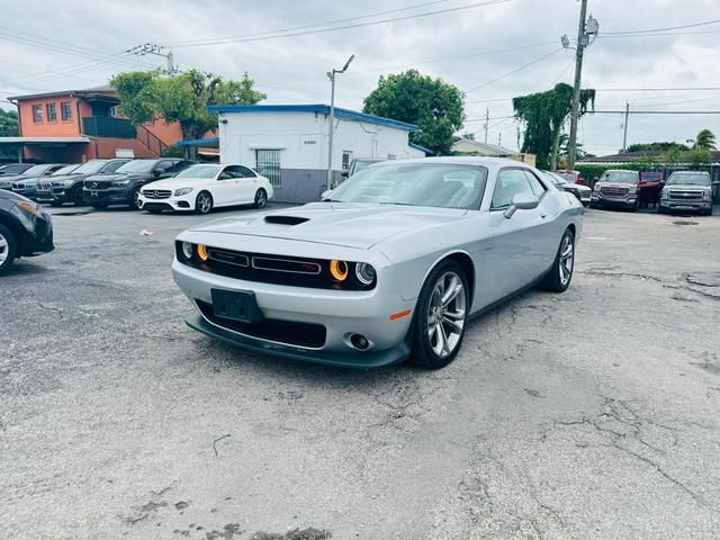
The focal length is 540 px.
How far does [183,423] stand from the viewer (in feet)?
8.95

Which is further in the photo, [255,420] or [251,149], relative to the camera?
[251,149]

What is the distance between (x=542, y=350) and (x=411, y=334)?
4.13 feet

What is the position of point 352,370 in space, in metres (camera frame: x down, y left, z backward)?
(0.64, 0.05, -3.43)

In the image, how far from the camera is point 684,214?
19031 millimetres

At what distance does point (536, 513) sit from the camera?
81.3 inches

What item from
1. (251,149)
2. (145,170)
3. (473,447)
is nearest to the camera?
(473,447)

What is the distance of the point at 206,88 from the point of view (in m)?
31.3

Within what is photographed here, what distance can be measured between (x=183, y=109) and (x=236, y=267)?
29.5m

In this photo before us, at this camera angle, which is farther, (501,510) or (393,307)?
(393,307)

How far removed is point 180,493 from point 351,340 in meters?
1.19

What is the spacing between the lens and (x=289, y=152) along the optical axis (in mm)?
20328

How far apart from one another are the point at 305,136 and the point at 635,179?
41.8ft

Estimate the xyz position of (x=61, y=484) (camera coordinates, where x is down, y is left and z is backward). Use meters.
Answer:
(0.88, 1.23, -2.21)

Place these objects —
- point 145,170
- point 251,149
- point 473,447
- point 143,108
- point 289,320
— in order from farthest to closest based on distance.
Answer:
point 143,108
point 251,149
point 145,170
point 289,320
point 473,447

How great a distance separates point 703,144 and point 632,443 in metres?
49.8

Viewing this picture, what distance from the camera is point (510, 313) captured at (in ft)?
16.0

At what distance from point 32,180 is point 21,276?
1272cm

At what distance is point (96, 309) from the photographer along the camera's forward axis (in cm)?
479

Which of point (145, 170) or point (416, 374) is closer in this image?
point (416, 374)

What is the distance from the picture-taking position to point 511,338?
4.18 meters

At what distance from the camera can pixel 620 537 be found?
1.93 meters

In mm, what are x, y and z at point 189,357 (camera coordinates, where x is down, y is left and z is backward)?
(590, 1153, -3629)
